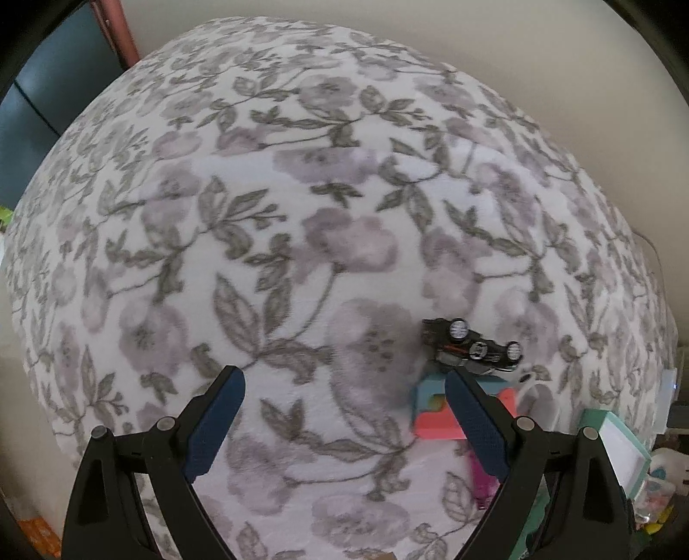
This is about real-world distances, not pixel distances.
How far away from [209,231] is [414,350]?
0.557 feet

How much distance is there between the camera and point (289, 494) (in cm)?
14.2

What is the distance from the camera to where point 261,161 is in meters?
0.180

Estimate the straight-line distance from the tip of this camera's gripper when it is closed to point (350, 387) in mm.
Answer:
38

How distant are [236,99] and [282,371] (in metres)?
0.278

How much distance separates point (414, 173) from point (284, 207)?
0.104 metres

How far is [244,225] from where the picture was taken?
0.178 metres

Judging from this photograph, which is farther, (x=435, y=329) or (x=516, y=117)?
(x=516, y=117)

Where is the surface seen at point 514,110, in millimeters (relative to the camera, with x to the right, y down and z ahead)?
(227, -246, 231)

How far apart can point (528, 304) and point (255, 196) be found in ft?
0.762

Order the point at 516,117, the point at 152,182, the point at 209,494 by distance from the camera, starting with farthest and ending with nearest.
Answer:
the point at 516,117
the point at 152,182
the point at 209,494

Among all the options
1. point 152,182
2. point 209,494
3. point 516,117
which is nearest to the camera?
point 209,494

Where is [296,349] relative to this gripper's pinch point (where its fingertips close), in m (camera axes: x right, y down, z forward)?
(-0.029, -0.001, 0.033)

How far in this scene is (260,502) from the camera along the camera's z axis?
0.456 ft

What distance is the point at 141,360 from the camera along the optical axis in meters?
0.153

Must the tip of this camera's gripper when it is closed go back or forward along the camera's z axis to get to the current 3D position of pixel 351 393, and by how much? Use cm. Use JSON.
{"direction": "forward", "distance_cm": 3.0}

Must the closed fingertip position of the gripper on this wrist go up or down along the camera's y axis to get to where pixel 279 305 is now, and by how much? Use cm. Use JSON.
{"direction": "up", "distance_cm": 2.8}

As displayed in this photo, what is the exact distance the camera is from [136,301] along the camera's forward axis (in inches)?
6.39

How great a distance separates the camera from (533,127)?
22.8 centimetres

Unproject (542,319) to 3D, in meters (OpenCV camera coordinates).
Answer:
(0.166, 0.019, 0.175)

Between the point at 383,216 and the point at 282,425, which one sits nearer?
the point at 282,425

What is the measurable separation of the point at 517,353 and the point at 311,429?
13.9cm

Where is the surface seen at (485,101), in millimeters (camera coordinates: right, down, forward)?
(178, -243, 229)

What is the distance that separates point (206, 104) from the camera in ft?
0.689

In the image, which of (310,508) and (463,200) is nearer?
(310,508)

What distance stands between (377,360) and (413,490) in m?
0.102

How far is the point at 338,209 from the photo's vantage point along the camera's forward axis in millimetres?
185
